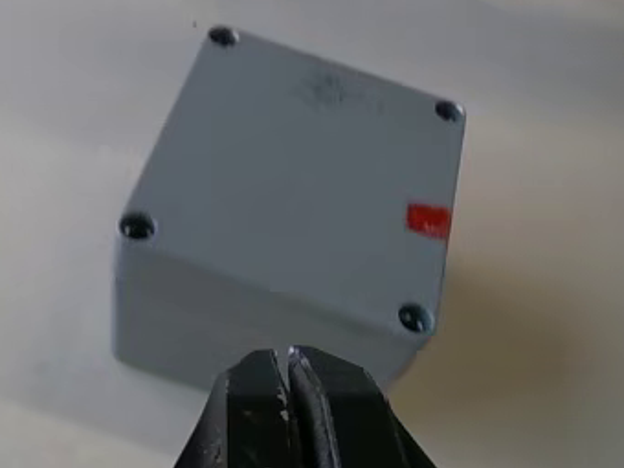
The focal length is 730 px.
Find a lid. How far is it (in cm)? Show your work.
Location: (307, 156)
Endpoints: (163, 132), (449, 225)
Size in the image = sqrt((449 - 163)^2 + (225 - 132)^2) = 301 px
True size: about 6.9 cm
Distance = focal length * true size / size in the image = 730 * 6.9 / 301 = 16.7 cm
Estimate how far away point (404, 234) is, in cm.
16.2
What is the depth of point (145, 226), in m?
0.153
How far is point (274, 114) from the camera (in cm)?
17.4
